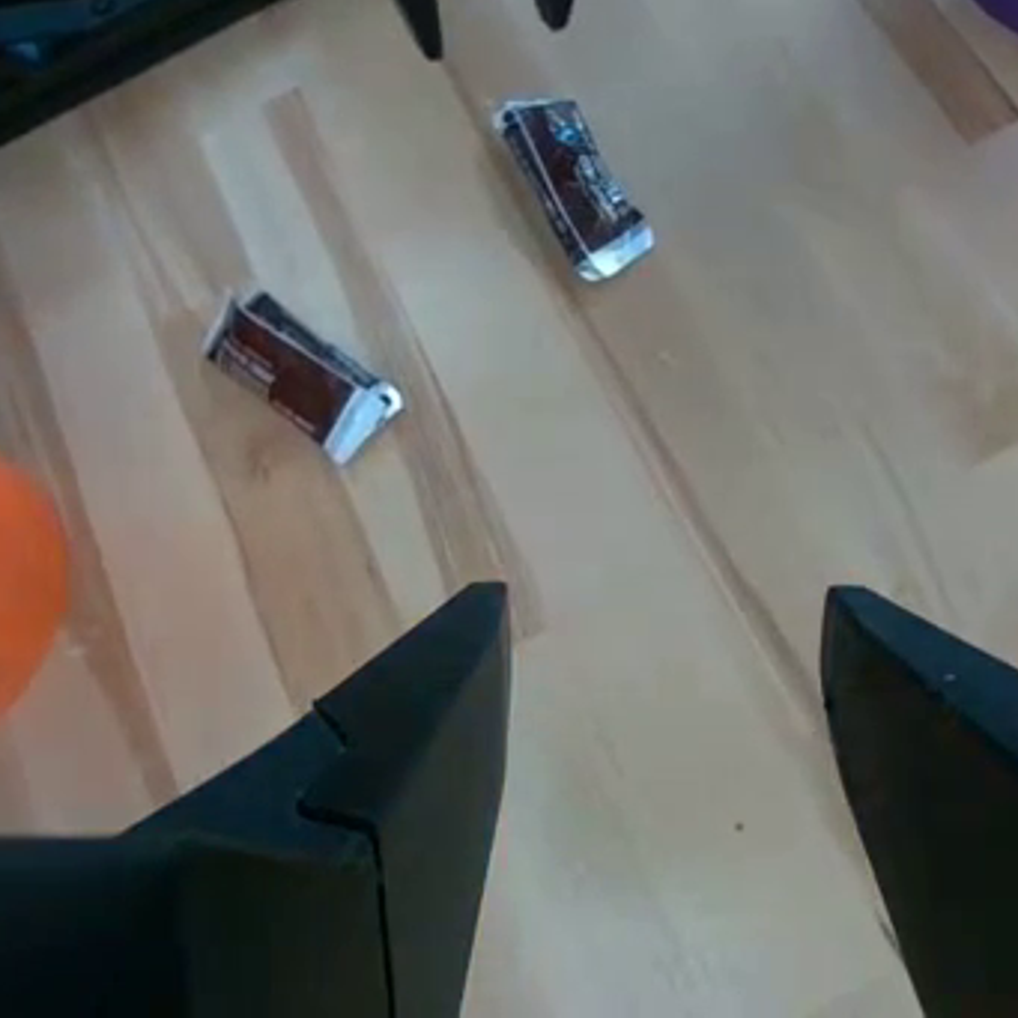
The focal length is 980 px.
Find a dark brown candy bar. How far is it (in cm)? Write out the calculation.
Location: (598, 225)
Edges: (526, 103), (624, 267)
Apparent size = sqrt((624 - 526)**2 + (267 - 103)**2) = 191 px
Real size ~ 6.9 cm
Distance = focal length * real size / apparent size = 980 * 6.9 / 191 = 35.4 cm
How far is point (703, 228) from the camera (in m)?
0.336
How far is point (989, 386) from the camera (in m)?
0.306
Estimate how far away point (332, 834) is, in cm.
5.8
